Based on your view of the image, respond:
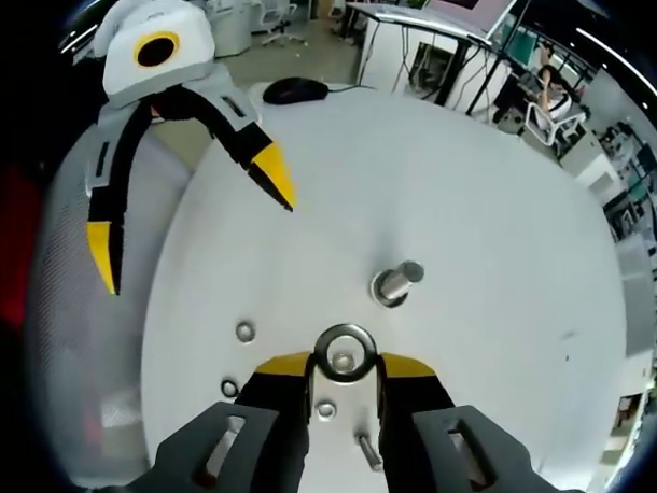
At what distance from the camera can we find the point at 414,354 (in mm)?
185

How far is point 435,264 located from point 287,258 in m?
0.153

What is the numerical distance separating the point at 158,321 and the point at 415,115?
47.4cm

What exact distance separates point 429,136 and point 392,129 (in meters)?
0.063

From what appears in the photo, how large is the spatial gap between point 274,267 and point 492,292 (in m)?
0.245

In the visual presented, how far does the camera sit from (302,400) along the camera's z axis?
2.56 inches

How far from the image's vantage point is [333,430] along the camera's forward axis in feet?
0.505

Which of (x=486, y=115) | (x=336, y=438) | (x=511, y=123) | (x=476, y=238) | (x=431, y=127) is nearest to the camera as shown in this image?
(x=336, y=438)

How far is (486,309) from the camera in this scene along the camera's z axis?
8.04 inches

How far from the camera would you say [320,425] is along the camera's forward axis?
0.509 ft

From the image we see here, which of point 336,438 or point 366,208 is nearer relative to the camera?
point 336,438

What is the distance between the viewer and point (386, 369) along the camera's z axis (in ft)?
0.288

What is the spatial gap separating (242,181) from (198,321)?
6.49 inches

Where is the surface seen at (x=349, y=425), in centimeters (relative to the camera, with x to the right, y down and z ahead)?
(1.7, 15.9, 15.6)

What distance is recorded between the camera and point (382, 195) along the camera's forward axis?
253 millimetres

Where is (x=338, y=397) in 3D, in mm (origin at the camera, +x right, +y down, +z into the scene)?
(8, 131, 167)

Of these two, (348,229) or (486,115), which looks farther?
(486,115)

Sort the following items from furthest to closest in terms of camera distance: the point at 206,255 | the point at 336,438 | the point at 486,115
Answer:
the point at 486,115
the point at 206,255
the point at 336,438

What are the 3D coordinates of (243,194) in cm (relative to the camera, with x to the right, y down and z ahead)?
(-9.7, -6.0, 24.5)

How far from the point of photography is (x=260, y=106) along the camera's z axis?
32.1 cm

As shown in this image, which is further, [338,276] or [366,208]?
[366,208]

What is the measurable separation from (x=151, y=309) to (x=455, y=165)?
0.436m

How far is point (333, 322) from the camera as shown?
0.195 m
